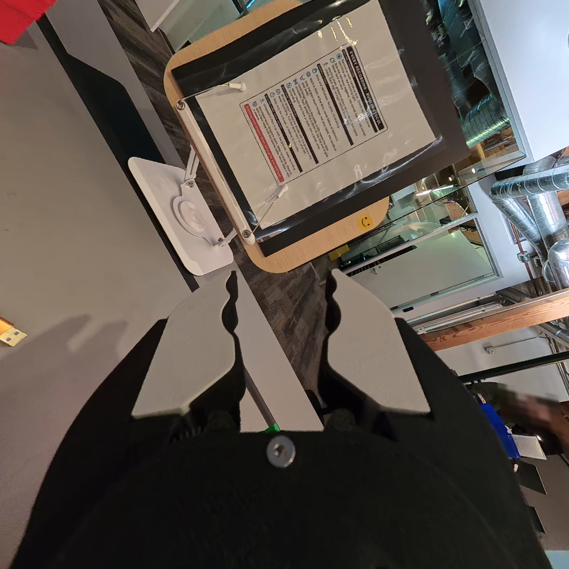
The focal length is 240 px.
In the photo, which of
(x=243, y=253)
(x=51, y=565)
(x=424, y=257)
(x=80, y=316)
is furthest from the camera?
(x=424, y=257)

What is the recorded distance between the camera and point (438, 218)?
404.0 cm

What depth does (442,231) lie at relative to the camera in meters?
3.46

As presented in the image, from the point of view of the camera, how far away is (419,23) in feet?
1.12

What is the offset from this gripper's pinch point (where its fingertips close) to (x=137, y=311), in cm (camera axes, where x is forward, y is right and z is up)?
(16.0, -18.7, -4.1)

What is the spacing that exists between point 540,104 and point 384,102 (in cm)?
265.7

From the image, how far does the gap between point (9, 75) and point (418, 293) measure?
4.42 m

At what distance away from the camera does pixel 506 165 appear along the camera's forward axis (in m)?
2.17

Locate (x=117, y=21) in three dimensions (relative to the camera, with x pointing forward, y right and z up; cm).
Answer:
(189.2, -132.1, 208.4)

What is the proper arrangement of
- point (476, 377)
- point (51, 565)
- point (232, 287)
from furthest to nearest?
point (476, 377)
point (232, 287)
point (51, 565)

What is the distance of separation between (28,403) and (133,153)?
0.39 meters

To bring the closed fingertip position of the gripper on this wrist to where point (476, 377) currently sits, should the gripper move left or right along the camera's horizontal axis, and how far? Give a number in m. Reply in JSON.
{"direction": "right", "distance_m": 1.202}

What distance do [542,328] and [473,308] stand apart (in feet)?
3.12

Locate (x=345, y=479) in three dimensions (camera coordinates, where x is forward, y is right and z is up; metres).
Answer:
(0.046, 0.012, -0.038)

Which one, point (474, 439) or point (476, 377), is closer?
point (474, 439)

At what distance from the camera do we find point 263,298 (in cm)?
213.1

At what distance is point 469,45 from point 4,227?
4041 millimetres

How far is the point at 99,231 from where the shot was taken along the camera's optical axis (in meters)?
0.30

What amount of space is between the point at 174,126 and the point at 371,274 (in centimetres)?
377.5

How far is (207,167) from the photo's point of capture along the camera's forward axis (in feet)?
1.10

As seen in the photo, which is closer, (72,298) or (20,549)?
(20,549)

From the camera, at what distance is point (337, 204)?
36.1 centimetres

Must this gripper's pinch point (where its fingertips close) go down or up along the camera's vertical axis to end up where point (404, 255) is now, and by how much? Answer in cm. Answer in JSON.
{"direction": "up", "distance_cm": 51.3}

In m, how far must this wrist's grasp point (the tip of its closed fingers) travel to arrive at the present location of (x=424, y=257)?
4.67

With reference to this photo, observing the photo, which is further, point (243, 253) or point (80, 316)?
point (243, 253)

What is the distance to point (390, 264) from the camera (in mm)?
4398

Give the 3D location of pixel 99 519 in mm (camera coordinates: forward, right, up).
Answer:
(41, -32, -41)
